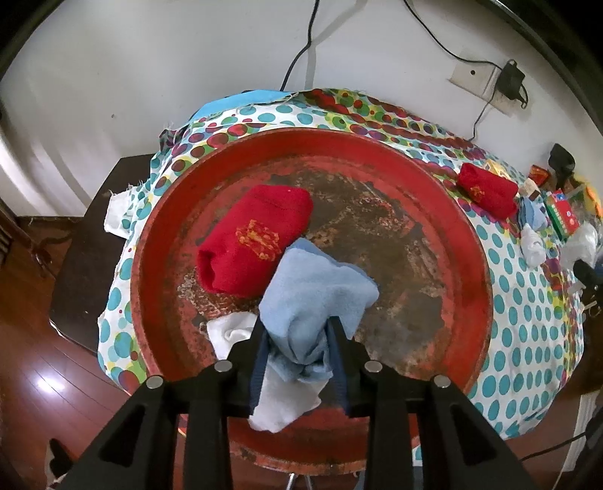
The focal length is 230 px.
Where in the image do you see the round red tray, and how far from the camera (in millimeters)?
(486, 287), 165 millimeters

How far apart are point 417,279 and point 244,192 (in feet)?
0.65

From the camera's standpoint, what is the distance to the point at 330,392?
0.16 meters

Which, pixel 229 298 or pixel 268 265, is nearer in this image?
pixel 268 265

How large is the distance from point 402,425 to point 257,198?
177 mm

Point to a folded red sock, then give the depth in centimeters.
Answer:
[256,245], 15.3 centimeters

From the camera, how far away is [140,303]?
0.14 m

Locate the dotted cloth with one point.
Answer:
[528,320]

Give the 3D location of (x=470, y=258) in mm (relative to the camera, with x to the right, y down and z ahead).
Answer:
(181, -2, 192)

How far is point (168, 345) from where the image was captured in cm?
15.0

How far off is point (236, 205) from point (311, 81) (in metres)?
0.32

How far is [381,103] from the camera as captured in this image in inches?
12.71

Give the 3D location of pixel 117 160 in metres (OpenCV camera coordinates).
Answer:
(-0.548, -0.304, 0.496)

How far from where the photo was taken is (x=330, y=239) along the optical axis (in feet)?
0.71

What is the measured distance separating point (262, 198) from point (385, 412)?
0.561 ft

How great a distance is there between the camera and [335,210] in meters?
0.23

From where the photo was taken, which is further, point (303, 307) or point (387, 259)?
point (387, 259)

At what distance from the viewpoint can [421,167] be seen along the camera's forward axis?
0.22 meters

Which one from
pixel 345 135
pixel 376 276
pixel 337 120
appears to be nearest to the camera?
pixel 376 276

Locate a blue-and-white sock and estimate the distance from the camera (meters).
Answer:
(313, 302), 0.112 meters

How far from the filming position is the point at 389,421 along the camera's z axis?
0.05m
